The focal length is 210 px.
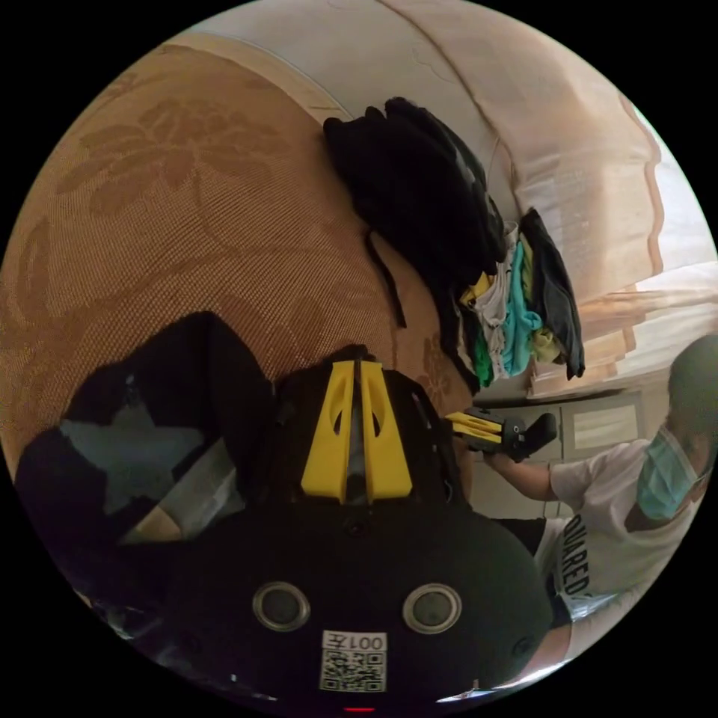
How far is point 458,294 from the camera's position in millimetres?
466

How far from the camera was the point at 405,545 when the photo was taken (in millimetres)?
42

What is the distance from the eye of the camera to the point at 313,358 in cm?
18.3

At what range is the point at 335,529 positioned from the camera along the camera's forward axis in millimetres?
46

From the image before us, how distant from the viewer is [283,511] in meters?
0.05

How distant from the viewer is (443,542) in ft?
0.14

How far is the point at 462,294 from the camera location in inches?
17.98

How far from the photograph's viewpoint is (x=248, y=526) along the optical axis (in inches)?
1.76
